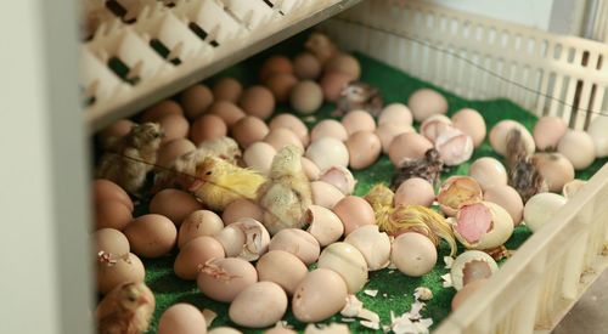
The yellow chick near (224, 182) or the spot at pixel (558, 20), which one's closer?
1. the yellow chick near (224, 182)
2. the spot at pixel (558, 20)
1

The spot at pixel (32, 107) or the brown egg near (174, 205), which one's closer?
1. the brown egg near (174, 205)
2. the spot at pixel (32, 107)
2

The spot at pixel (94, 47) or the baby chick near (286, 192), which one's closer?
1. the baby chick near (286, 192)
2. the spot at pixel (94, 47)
2

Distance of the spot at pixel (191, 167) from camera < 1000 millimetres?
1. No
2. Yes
1

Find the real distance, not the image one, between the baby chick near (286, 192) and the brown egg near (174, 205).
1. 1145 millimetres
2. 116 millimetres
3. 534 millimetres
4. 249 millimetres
2

